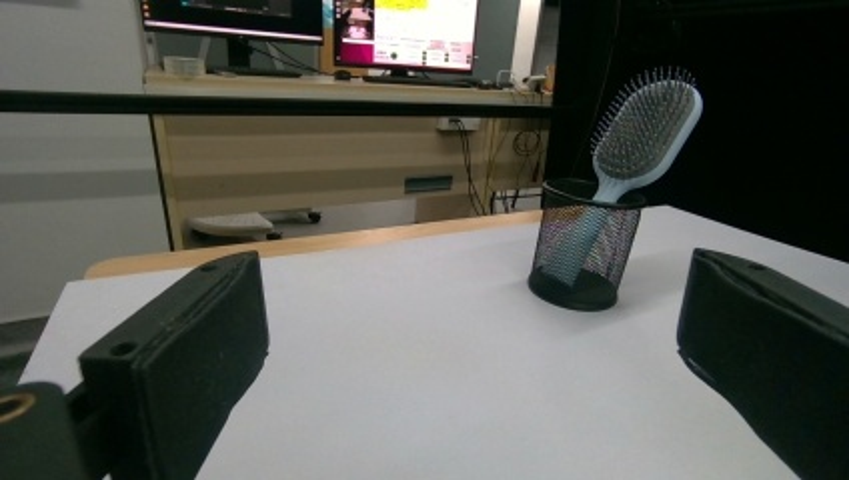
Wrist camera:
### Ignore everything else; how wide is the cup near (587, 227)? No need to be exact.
8cm or so.

